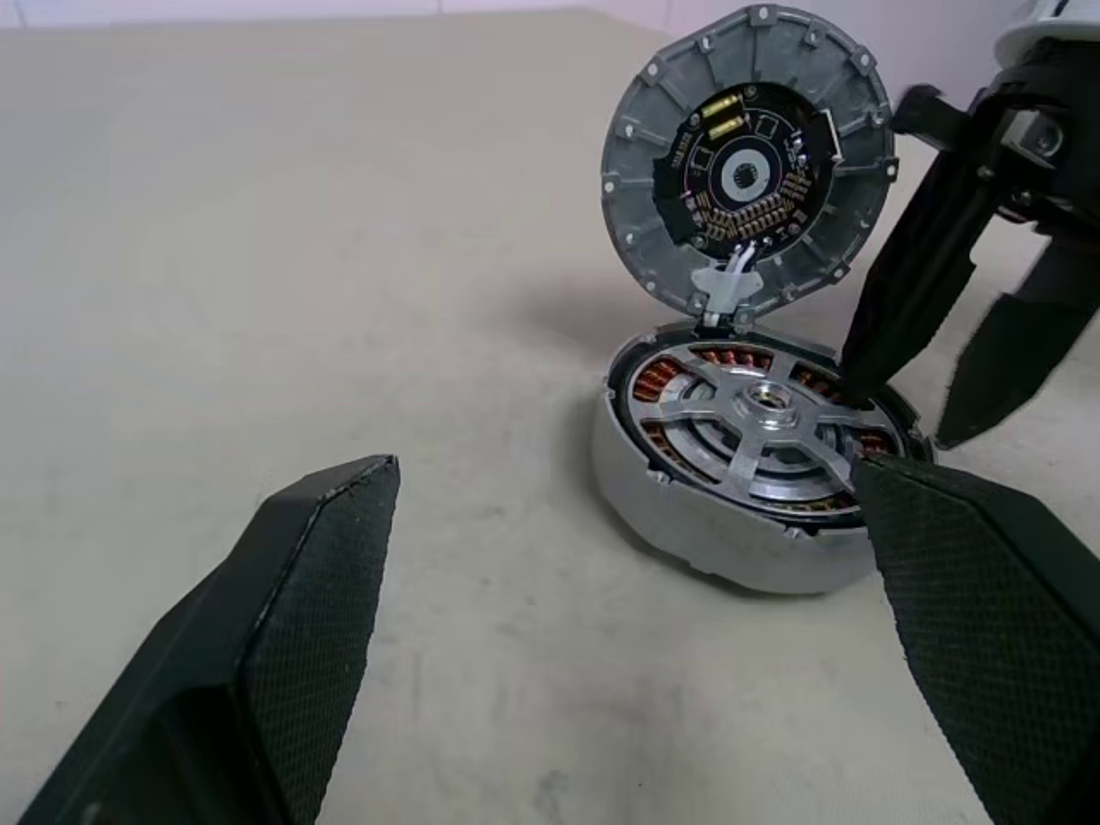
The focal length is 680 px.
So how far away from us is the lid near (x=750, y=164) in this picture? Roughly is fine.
I'd say 20 cm.
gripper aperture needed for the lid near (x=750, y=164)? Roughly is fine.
8 cm wide.
